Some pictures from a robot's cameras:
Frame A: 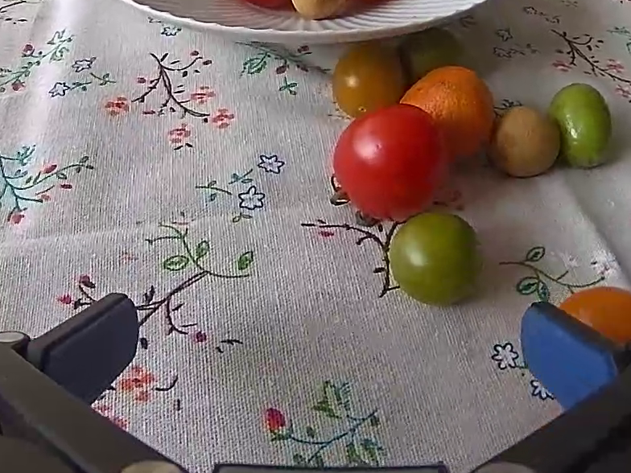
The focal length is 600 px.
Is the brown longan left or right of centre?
right
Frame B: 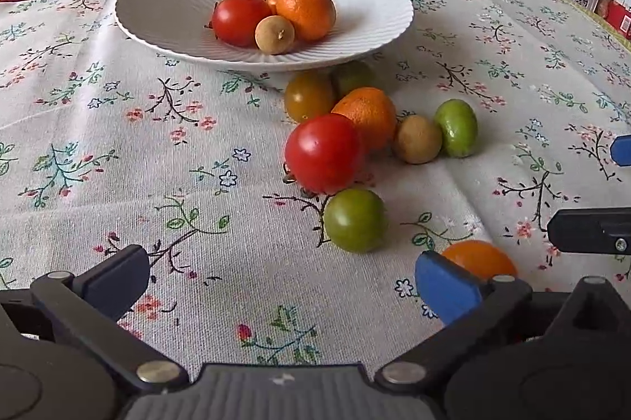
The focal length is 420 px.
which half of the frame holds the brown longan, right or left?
right
